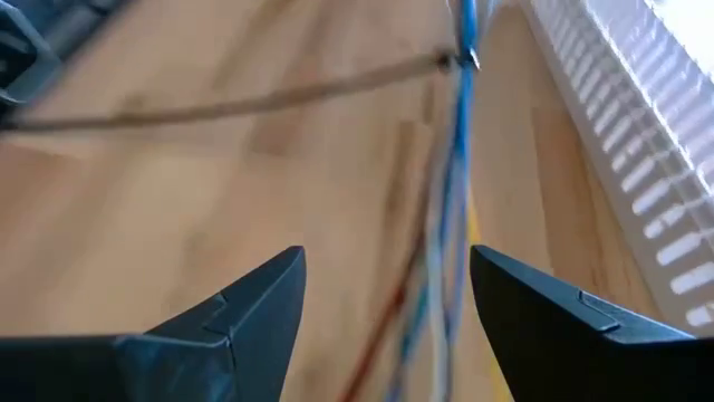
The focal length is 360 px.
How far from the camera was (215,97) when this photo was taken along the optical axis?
238mm

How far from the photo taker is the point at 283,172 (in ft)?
0.68

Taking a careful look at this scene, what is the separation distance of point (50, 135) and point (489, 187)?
26.0 centimetres

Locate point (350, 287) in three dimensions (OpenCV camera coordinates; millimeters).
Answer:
(-3, 39, 171)

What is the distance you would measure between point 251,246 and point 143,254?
0.05 metres

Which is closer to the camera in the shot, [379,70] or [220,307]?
[220,307]

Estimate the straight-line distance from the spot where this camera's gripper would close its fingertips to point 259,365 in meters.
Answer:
0.05

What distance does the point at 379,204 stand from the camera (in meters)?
0.20

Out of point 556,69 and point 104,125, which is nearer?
point 104,125

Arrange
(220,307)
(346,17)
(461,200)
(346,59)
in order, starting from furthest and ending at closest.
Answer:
(346,17)
(346,59)
(461,200)
(220,307)

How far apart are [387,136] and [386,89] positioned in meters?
0.04

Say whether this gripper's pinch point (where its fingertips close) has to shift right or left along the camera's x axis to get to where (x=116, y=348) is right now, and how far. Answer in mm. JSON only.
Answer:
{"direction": "left", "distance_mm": 34}

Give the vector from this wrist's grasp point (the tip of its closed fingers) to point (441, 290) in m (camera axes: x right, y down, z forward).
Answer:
(0.029, 0.023, 0.063)

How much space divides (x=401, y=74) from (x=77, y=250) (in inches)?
8.65

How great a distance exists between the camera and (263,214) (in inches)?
7.49

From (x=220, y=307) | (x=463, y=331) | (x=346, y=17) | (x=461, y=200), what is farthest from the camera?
(x=346, y=17)

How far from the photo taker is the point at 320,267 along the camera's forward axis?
0.576 ft

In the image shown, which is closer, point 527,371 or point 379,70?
point 527,371

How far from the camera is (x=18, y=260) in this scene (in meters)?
0.17

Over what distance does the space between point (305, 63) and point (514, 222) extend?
179 mm

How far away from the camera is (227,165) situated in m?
0.21

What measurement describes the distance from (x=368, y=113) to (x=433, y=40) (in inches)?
3.93

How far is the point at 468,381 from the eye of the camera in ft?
0.49

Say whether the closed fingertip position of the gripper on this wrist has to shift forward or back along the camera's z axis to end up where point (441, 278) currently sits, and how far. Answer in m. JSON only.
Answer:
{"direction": "forward", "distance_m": 0.066}

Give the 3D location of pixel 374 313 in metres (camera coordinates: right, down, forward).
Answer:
(0.007, 0.050, 0.165)

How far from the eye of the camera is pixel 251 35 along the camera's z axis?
27.8 centimetres

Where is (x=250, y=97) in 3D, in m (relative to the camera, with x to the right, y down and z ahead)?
(-0.071, -0.070, 0.239)
